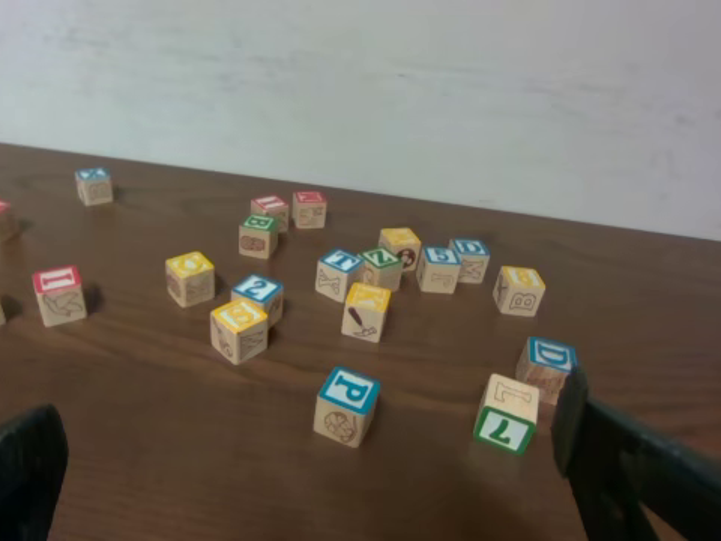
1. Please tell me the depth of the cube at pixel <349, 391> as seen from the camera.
29 cm, roughly.
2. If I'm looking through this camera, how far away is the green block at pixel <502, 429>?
Looks like 29 cm.
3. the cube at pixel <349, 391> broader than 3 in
no
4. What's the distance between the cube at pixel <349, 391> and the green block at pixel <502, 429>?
9 cm or so.
